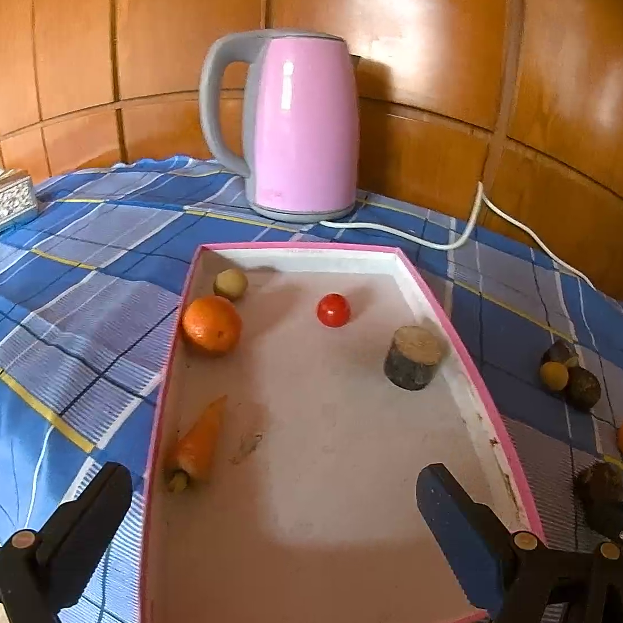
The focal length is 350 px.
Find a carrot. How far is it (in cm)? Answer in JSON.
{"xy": [200, 442], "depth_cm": 17.1}
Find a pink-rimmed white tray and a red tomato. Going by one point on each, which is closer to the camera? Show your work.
Pink-rimmed white tray: pixel (464, 354), depth ≈ 20.8 cm
Red tomato: pixel (333, 309), depth ≈ 24.8 cm
Compare the depths: 20.8 < 24.8
Answer: pink-rimmed white tray
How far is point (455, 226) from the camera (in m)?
0.432
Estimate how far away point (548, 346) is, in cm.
27.3
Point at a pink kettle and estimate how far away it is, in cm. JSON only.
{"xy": [299, 126], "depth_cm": 31.8}
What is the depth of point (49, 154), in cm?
75.0
